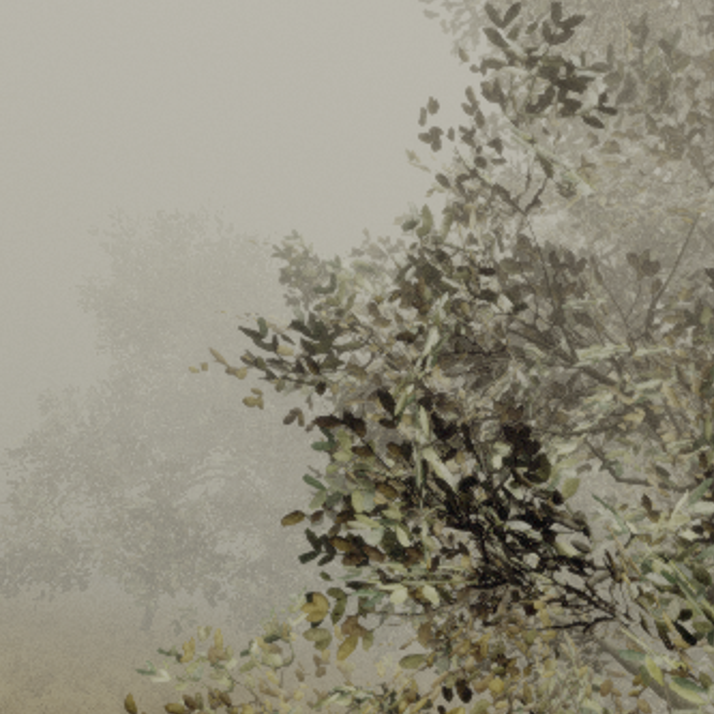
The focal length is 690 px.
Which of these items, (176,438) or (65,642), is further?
(176,438)

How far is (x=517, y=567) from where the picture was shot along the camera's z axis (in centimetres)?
315

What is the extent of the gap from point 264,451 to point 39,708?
1254 cm

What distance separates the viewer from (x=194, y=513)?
2488 centimetres

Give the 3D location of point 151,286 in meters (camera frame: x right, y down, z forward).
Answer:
(-7.71, -2.67, 27.68)

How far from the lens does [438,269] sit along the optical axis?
12.6 ft

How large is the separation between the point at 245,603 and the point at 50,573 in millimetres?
6993

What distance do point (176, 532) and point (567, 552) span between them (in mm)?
21985

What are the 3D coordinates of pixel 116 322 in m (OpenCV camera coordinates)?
(-8.88, -1.25, 27.39)

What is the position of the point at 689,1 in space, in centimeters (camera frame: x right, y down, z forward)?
(334, -354, 655)

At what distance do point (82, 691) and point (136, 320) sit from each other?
1412 centimetres

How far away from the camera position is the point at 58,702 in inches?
566

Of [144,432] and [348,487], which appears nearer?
[348,487]

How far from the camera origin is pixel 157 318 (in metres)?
29.1

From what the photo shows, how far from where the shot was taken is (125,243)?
30.1m

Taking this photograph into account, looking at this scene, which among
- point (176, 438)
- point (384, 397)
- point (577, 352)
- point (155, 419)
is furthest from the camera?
point (155, 419)

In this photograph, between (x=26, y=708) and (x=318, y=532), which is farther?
(x=318, y=532)

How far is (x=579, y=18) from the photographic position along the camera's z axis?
11.2 feet

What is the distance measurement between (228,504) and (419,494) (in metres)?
23.7

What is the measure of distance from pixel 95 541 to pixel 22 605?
6298 mm

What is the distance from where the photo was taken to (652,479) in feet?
14.7

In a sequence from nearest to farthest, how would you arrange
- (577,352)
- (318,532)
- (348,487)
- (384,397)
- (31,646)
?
(384,397)
(577,352)
(348,487)
(31,646)
(318,532)

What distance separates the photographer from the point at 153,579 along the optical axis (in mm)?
24630
